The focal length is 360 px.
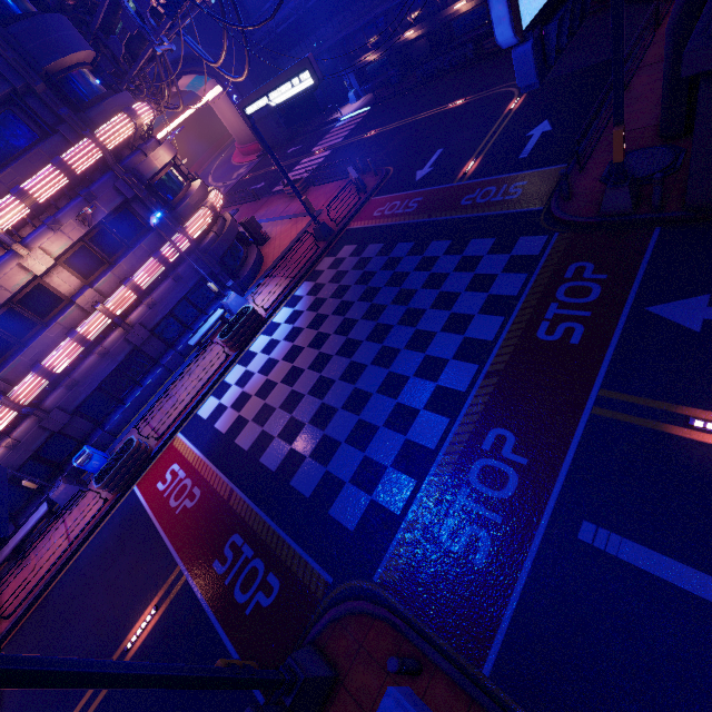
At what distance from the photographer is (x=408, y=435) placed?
32.0ft

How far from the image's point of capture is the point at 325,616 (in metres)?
7.75

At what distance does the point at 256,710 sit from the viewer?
6.43m

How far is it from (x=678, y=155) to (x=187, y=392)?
67.1 feet

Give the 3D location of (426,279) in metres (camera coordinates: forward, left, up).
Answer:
(13.59, -2.70, 2.91)

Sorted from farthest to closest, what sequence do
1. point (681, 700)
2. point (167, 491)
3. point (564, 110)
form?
point (564, 110) → point (167, 491) → point (681, 700)

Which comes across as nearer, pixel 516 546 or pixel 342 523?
pixel 516 546

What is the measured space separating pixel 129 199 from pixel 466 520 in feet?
62.0

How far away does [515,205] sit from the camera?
13.7m

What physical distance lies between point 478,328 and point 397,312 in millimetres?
3358

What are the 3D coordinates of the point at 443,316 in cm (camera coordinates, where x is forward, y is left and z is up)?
(1192, -292, 132)

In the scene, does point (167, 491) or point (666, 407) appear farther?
point (167, 491)

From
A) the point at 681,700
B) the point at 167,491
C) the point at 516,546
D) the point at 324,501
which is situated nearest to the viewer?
the point at 681,700

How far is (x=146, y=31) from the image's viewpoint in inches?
658

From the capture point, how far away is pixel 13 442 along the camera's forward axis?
1507 centimetres

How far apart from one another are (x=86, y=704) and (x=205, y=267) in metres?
17.1

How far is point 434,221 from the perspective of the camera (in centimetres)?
1587

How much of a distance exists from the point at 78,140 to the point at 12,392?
10.6m

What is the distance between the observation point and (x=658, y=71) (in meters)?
14.1

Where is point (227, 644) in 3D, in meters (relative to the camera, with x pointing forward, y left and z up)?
(8.66, 3.12, -7.02)

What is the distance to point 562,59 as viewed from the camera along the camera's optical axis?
19688 mm

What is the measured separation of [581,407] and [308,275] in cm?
1424

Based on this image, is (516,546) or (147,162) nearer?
(516,546)
